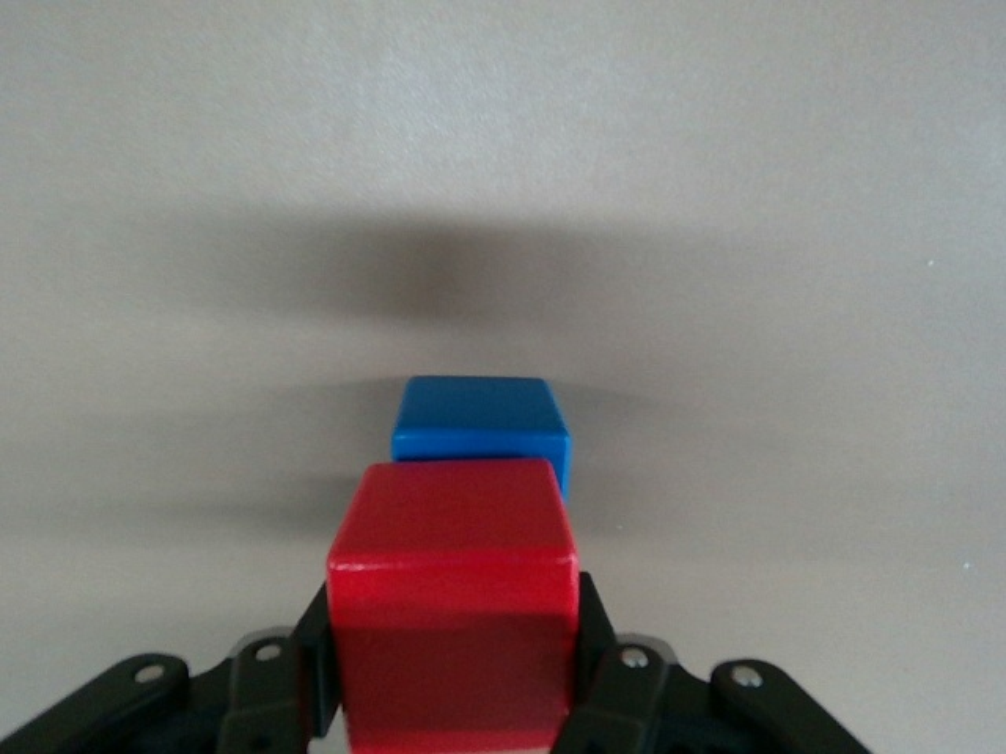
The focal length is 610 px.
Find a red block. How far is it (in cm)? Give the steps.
Pixel: (456, 569)
Opposite edges: (331, 609), (578, 603)
Span in the image = √((578 − 331)² + (609 − 603)²) = 247 px
Actual span ≈ 4.9 cm
Distance = focal length × actual span / span in the image = 610 × 4.9 / 247 = 12.1 cm
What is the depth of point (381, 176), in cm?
18.7
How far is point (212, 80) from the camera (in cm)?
17.6
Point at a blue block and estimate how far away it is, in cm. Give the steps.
Pixel: (451, 417)
Opposite edges: (401, 405), (571, 441)
Span in the image = √((571 − 401)² + (441 − 405)²) = 174 px
Actual span ≈ 5.2 cm
Distance = focal length × actual span / span in the image = 610 × 5.2 / 174 = 18.2 cm
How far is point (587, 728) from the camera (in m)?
0.09
